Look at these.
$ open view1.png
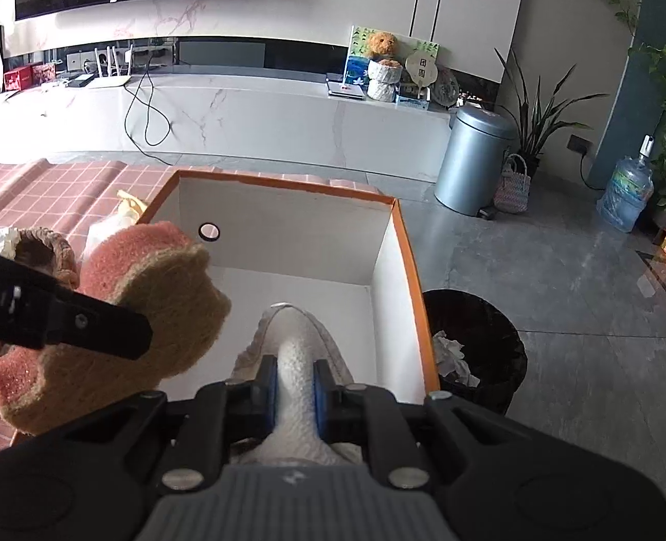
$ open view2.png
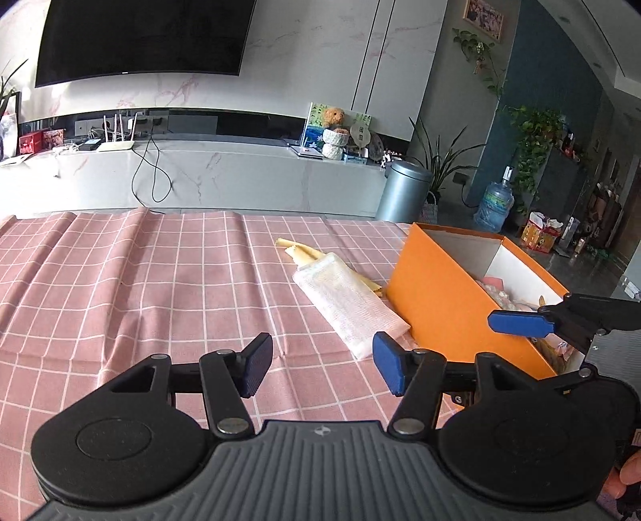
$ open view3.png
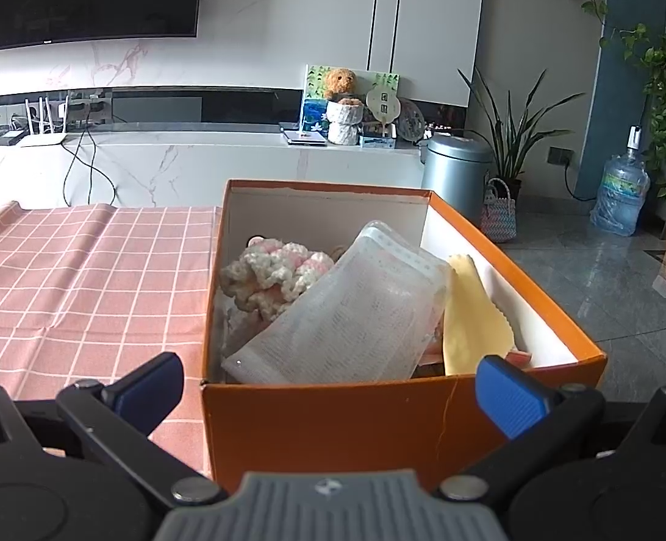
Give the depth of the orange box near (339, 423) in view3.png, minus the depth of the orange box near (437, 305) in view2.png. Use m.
-0.14 meters
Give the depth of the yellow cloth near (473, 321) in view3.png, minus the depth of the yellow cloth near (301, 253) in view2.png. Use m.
-0.17 meters
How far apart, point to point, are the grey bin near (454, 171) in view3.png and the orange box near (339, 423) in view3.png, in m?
about 1.49 meters
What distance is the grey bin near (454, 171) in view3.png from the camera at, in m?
about 1.56 meters
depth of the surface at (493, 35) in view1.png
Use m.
about 1.46 meters
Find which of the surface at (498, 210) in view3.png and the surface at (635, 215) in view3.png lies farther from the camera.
the surface at (635, 215) in view3.png
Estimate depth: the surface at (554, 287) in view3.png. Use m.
about 1.52 meters
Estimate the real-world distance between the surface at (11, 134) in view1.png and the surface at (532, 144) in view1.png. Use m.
about 2.61 meters
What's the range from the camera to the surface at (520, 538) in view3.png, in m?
about 0.05 meters
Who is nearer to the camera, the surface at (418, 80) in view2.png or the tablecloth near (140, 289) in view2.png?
the tablecloth near (140, 289) in view2.png
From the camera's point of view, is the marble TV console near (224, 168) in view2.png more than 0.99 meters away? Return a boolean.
true
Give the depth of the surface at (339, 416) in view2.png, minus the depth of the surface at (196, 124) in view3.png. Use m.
-1.52 meters
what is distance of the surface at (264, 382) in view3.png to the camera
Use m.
about 0.22 meters
